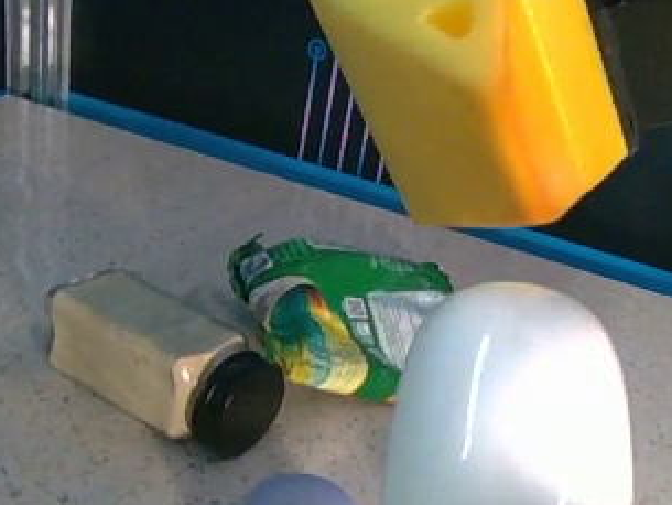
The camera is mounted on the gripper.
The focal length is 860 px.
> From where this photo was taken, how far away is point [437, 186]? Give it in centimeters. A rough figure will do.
9
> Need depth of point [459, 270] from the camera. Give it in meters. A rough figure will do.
0.59
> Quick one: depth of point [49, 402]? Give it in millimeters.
395
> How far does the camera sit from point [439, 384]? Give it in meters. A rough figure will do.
0.07
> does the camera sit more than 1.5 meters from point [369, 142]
no
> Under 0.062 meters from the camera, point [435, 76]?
no
